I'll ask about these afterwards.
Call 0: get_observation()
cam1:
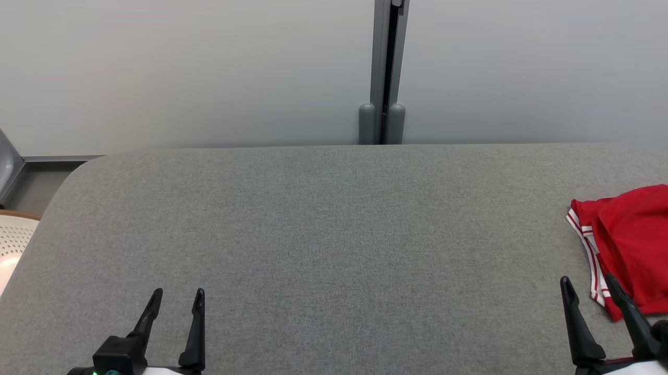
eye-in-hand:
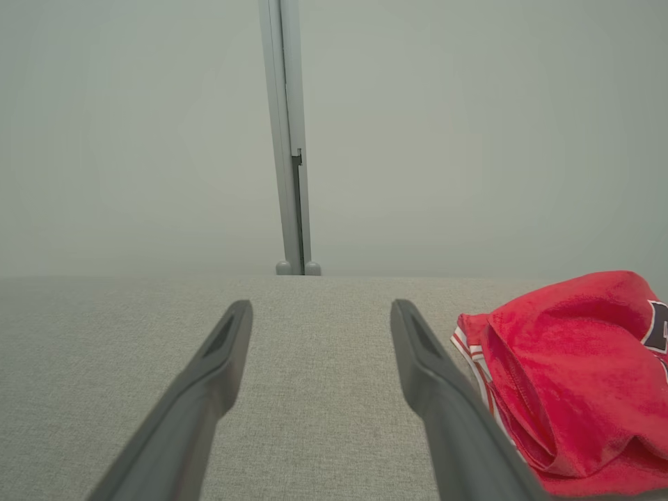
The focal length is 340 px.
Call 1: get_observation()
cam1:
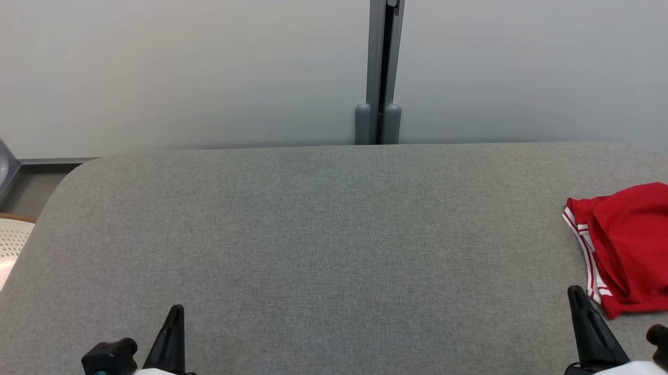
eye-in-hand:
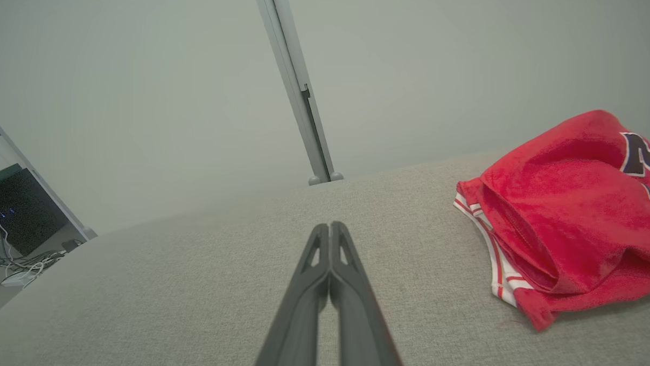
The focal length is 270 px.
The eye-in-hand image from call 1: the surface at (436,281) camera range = 23.9 cm
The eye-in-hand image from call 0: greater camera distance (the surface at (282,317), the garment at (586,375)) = the surface at (282,317)
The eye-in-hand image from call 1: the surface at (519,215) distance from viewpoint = 21.8 cm
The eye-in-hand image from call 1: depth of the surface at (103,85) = 77.5 cm
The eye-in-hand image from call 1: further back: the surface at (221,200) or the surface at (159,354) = the surface at (221,200)
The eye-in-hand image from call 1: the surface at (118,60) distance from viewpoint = 74.0 cm
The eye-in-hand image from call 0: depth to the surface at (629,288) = 28.3 cm
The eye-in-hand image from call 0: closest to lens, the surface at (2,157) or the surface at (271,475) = the surface at (271,475)
